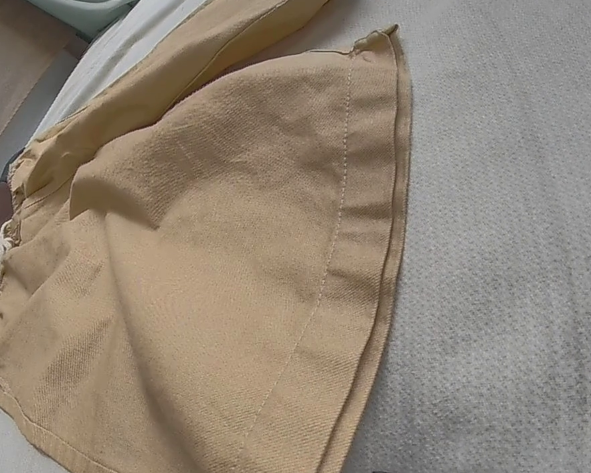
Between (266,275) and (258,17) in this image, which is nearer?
(266,275)

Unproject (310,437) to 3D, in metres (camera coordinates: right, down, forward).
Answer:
(0.006, 0.050, 0.080)

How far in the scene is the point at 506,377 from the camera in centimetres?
7.4

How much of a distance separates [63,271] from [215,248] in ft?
0.43

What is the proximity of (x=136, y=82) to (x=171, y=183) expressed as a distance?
3.90 inches

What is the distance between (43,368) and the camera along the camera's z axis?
167 mm

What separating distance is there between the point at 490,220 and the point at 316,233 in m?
0.06

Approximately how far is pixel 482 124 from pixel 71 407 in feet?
0.73

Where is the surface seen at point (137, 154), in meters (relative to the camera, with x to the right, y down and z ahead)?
(-0.088, -0.050, 0.187)

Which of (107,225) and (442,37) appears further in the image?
(107,225)

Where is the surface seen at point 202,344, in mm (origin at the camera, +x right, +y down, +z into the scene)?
(-30, 35, 108)

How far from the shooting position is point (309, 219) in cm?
13.3

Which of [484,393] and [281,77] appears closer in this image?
[484,393]

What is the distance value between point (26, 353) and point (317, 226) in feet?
0.71

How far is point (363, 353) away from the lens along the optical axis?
9.5 cm

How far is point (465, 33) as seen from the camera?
0.14 meters

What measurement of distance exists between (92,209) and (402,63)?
20.5 cm

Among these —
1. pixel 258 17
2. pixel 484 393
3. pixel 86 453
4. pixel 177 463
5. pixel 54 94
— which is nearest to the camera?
pixel 484 393

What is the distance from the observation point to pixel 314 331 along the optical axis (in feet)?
0.34

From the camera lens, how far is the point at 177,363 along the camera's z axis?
103mm

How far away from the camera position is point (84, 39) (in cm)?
115.5

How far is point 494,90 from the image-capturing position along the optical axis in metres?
0.12

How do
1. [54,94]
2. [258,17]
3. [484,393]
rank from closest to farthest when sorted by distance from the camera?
[484,393]
[258,17]
[54,94]
